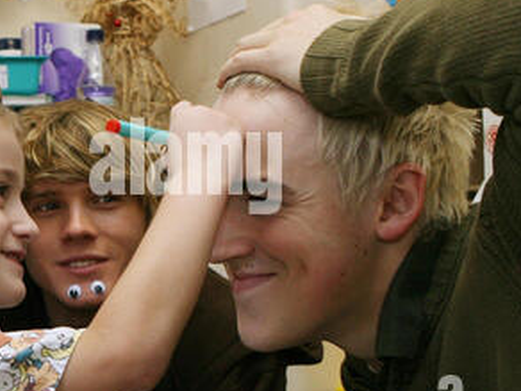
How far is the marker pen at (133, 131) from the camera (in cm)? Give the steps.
Edges: (105, 123), (168, 139)
True size parallel to the image plane ≈ 6.9 cm
Size in the image = sqrt((168 - 105)^2 + (139 - 123)^2) = 65 px
Focal length ≈ 860 px
Depth = focal length * true size / size in the image = 860 * 6.9 / 65 = 91.3 cm
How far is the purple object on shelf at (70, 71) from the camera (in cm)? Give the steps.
Edges: (64, 47), (70, 98)
True size parallel to the image plane ≈ 12.5 cm
Size in the image = sqrt((70 - 64)^2 + (98 - 47)^2) = 51 px
Depth = focal length * true size / size in the image = 860 * 12.5 / 51 = 210.8 cm
